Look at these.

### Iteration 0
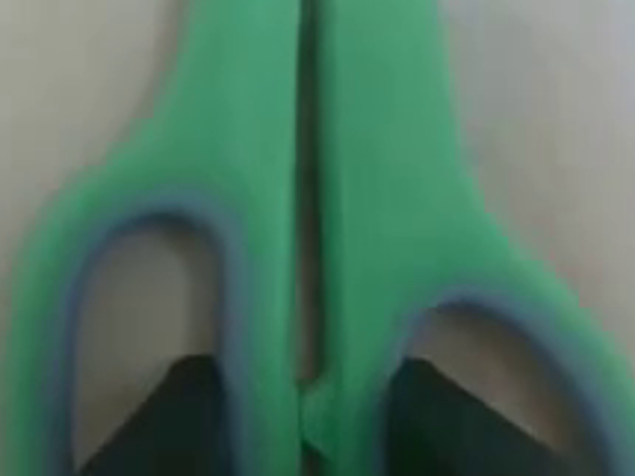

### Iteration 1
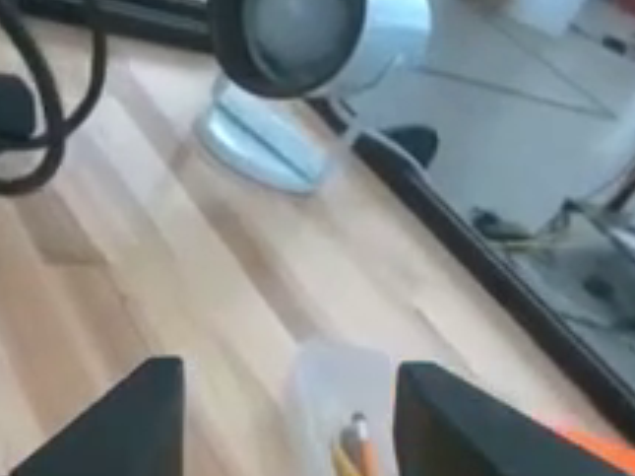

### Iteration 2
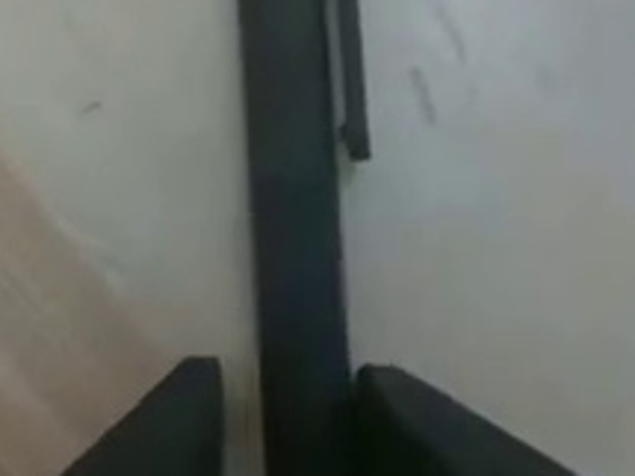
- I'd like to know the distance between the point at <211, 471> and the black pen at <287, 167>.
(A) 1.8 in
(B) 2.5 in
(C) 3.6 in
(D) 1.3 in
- D
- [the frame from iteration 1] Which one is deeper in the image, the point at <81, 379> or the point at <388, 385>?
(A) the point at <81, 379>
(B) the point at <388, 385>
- B
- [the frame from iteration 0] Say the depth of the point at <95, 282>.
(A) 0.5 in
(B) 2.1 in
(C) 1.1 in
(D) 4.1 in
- D
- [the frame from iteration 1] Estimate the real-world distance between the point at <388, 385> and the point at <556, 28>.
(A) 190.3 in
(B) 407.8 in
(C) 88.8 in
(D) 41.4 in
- A
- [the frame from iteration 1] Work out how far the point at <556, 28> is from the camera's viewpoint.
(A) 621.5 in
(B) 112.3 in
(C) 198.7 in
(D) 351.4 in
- C
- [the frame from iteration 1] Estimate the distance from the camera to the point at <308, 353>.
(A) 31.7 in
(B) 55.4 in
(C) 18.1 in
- C
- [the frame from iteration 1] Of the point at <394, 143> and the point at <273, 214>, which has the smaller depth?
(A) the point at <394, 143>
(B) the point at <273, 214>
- B
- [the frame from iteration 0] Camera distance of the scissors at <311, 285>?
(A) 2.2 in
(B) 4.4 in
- B
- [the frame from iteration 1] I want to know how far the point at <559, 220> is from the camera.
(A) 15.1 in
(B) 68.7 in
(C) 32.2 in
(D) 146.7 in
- D
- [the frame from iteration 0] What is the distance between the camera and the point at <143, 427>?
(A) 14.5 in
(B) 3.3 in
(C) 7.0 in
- B
